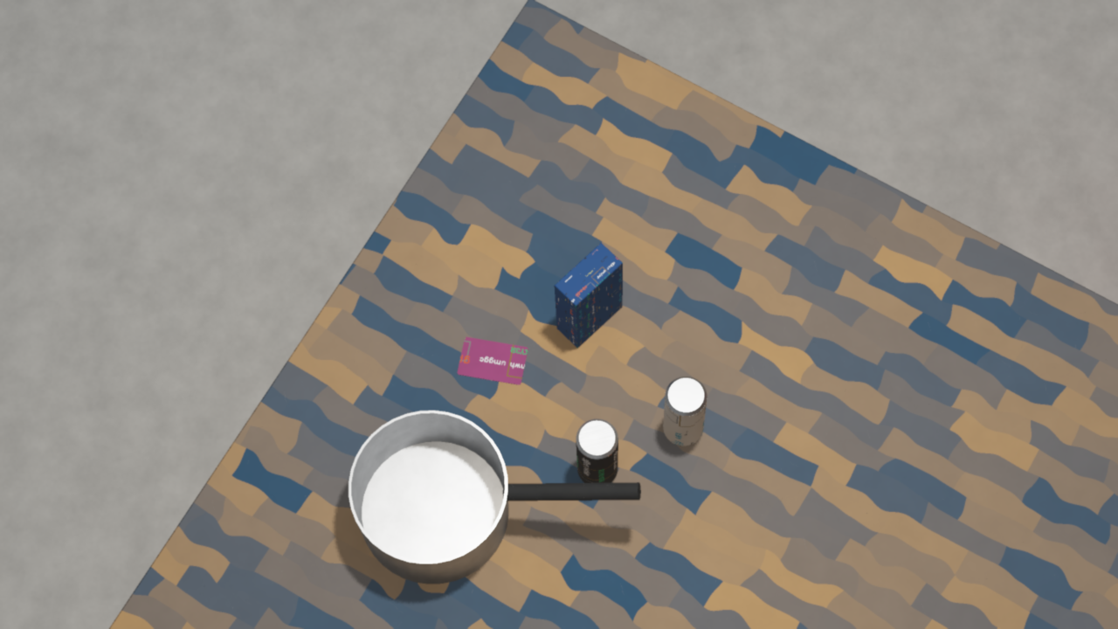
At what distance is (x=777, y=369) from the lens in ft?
10.611

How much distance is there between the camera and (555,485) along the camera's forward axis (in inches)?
120.28

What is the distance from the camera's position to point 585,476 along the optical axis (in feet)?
10.329

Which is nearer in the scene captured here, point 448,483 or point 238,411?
point 448,483

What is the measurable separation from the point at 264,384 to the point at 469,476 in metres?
0.938

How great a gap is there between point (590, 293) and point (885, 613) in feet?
1.820

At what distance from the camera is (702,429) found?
318.0 centimetres

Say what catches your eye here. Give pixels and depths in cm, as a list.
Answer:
- can (684, 411): 307.6 cm
- pot (444, 496): 317.8 cm

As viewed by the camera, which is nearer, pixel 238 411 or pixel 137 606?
pixel 137 606

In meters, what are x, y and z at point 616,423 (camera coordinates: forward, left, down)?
(3.213, -0.075, 0.143)

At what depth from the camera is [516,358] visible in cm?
324.6

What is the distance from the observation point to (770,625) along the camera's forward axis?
3.114 m

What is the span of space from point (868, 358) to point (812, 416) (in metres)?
0.111

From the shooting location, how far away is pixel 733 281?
10.758ft

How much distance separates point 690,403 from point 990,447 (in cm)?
41.7

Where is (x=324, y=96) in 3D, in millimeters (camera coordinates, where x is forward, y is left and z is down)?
(4227, 405, -377)

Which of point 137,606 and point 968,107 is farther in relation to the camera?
point 968,107

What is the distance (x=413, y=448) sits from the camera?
126.06 inches
